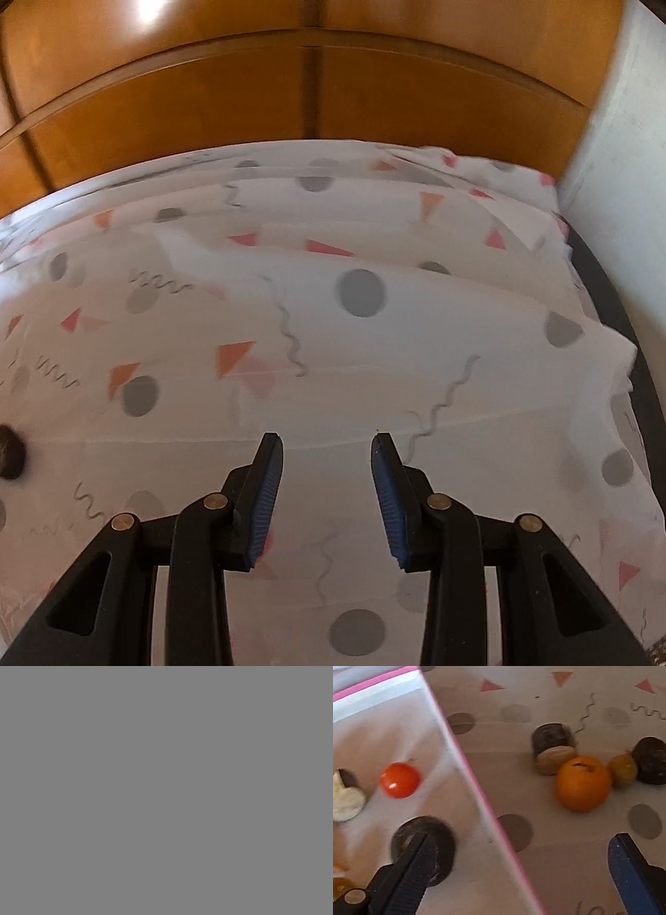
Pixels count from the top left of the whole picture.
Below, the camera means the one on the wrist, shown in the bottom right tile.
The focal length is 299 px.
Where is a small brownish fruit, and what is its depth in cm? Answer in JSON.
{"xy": [623, 770], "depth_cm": 22.5}
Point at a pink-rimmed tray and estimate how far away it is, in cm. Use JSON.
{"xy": [475, 847], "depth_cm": 19.6}
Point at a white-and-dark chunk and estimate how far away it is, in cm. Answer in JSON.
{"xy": [343, 796], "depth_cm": 19.0}
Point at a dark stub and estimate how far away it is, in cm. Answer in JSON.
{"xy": [553, 747], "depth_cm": 22.2}
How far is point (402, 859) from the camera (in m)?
0.09
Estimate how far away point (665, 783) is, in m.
0.23
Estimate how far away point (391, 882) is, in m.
0.08
